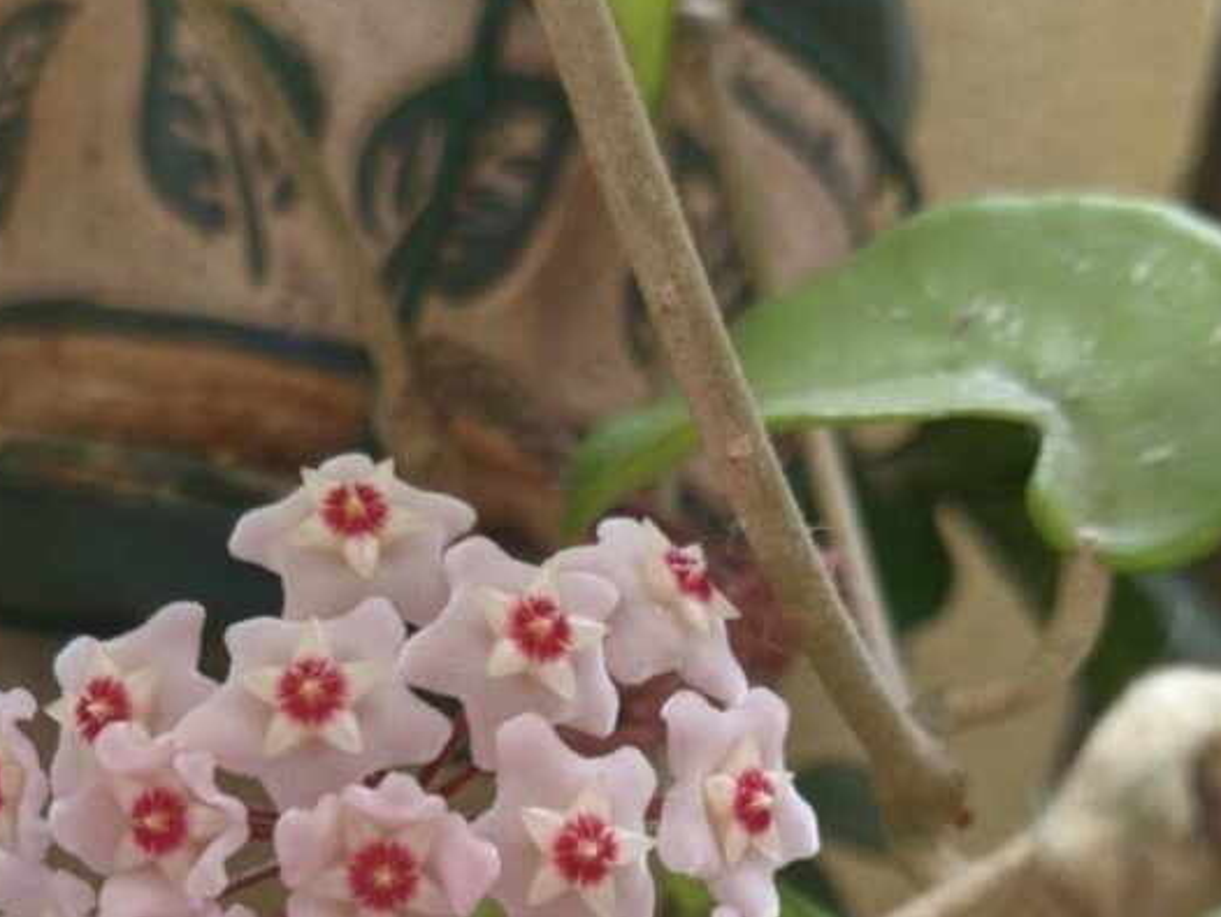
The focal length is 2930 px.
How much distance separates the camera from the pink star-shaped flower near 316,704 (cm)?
20.1 cm

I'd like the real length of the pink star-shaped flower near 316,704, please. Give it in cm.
1.7 cm

